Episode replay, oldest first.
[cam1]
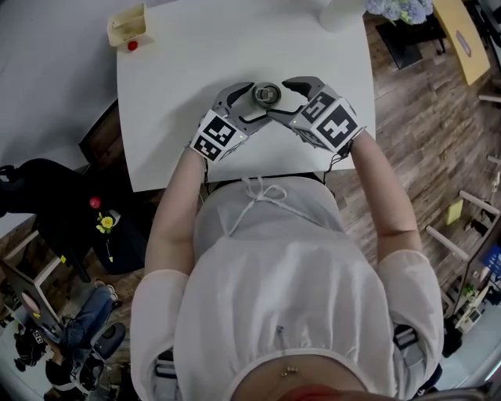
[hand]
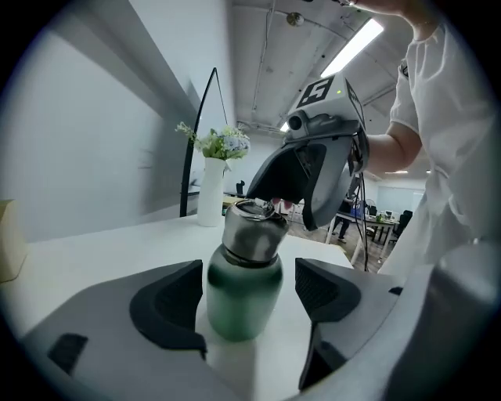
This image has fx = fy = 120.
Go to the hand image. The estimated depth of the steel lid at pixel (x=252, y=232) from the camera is 9.0 cm.
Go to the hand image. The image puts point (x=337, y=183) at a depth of 7.2 cm.
